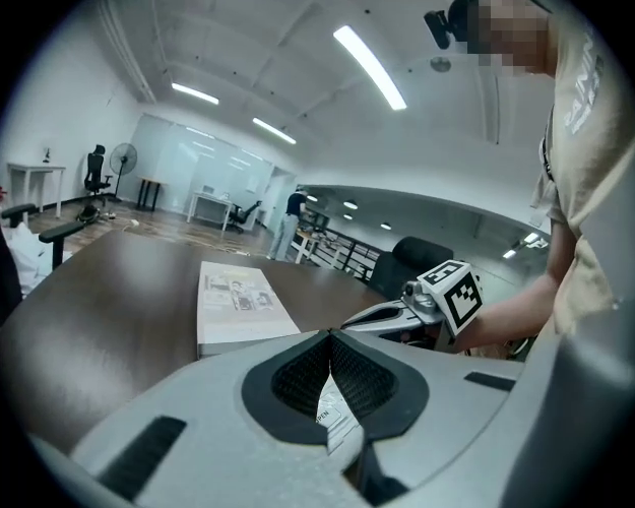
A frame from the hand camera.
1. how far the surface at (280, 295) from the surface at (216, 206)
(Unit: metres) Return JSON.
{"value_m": 4.69}
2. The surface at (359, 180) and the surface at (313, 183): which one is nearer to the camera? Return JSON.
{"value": "surface at (359, 180)"}
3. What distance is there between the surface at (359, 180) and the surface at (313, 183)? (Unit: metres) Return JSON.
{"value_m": 1.77}
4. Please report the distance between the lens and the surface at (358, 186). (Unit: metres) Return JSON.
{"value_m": 3.21}
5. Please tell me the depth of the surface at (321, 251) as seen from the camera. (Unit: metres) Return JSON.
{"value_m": 3.76}
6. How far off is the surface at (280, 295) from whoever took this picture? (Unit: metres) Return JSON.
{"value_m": 0.45}
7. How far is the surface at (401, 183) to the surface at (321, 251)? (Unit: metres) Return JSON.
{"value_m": 2.30}
